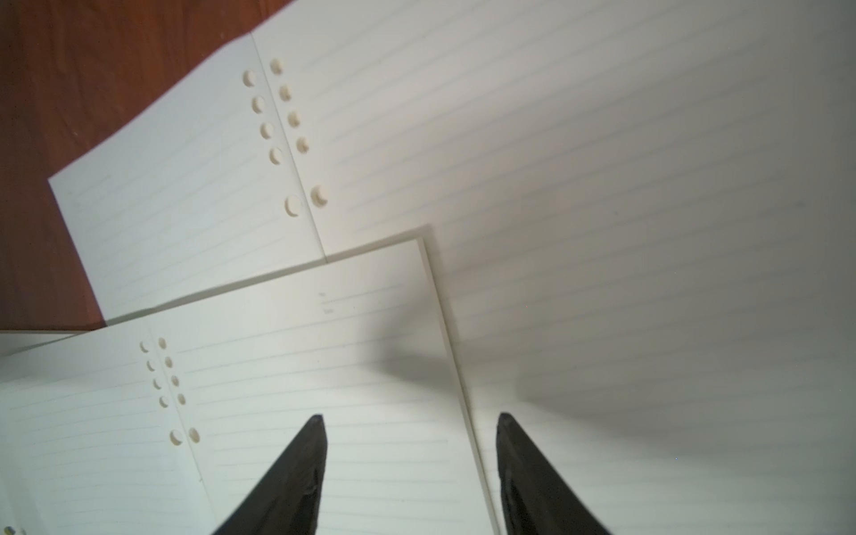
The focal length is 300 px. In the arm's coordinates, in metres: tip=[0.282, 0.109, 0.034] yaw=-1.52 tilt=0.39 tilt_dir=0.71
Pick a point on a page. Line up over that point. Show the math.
Page: pixel (179, 218)
Where the gripper would land: (436, 394)
Error right in the picture ≈ -0.119 m
Error up in the picture ≈ 0.063 m
Picture right, in the arm's axes = (cos(yaw), sin(yaw)) = (cos(-1.52), sin(-1.52)) = (0.051, -0.999)
Picture up, in the arm's axes = (-sin(yaw), cos(yaw)) = (0.999, 0.051)
Move = error right * picture right + error up * picture up = -0.119 * (0.051, -0.999) + 0.063 * (0.999, 0.051) = (0.057, 0.122) m
Goal = tip + move = (0.282, 0.109) + (0.057, 0.122) = (0.339, 0.231) m
Length of the move = sqrt(0.057^2 + 0.122^2) = 0.135 m
Already lined up (within 0.02 m)? 0.135 >= 0.02, so no
